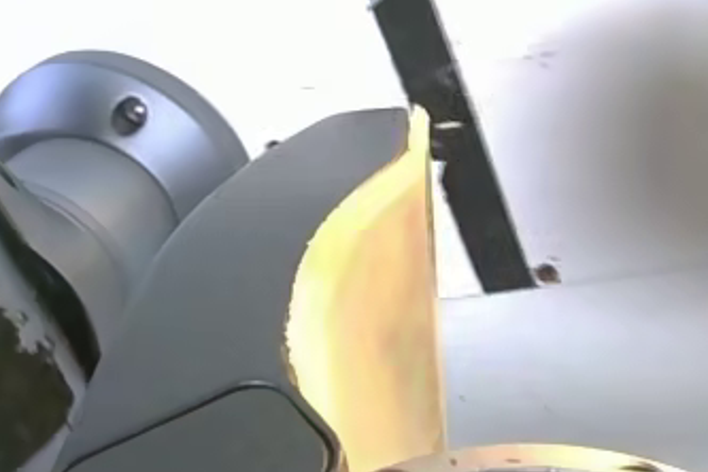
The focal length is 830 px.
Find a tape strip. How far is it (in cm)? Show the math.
Pixel: (430, 75)
Endpoints: (406, 95), (462, 74)
Size in the image = √((462 − 406)² + (95 − 74)²) = 60 px
Actual size ≈ 2.0 cm
Depth = focal length × actual size / size in the image = 830 × 2.0 / 60 = 27.7 cm
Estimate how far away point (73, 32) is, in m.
0.287
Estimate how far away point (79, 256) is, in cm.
24.4
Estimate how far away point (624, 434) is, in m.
0.328
